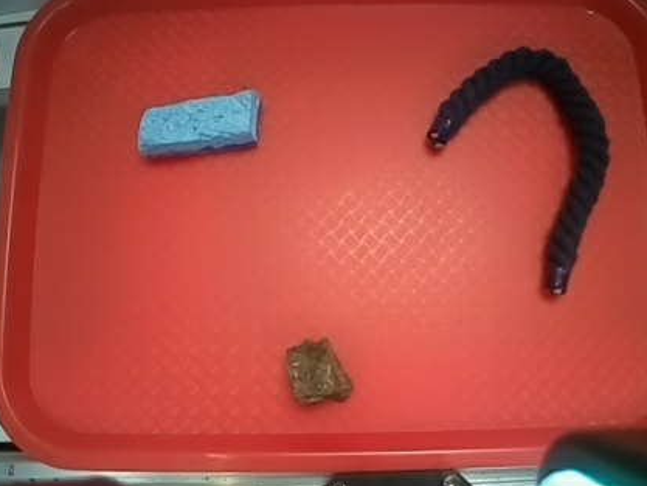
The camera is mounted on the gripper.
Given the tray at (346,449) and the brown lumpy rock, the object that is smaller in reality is the brown lumpy rock.
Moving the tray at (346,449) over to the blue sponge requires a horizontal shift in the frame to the left.
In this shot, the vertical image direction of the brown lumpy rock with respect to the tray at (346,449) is up.
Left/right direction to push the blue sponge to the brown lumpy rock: right.
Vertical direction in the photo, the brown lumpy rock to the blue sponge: up.
